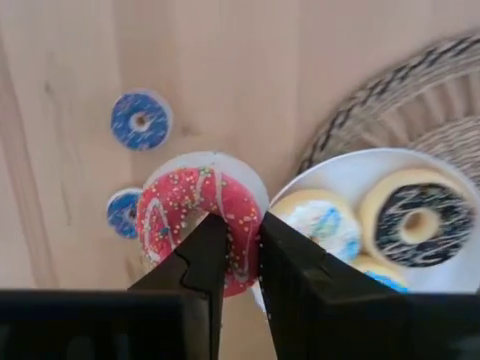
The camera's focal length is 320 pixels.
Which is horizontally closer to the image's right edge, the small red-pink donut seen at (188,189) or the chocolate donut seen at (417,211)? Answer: the chocolate donut
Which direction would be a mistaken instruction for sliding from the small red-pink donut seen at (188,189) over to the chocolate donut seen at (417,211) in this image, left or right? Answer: left
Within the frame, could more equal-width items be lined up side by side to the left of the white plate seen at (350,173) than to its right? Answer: yes
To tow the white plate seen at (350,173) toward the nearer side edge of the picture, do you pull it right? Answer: yes
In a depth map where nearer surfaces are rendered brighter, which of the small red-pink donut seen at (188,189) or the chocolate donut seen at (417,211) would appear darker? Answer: the chocolate donut
